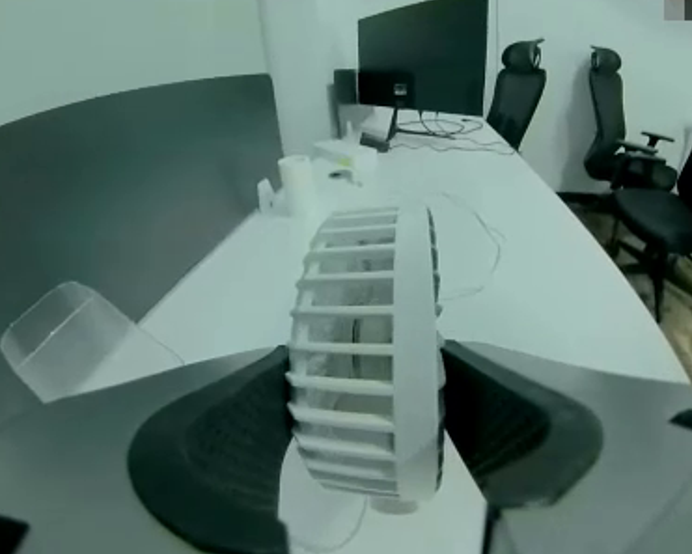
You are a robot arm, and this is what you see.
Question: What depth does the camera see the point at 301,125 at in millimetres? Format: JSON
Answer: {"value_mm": 926}

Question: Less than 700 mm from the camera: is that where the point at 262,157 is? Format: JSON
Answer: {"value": true}

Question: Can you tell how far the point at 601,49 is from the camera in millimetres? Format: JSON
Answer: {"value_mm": 929}

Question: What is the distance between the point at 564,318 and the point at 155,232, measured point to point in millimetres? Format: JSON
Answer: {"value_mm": 479}

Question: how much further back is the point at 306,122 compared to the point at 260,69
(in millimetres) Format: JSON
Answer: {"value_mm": 142}

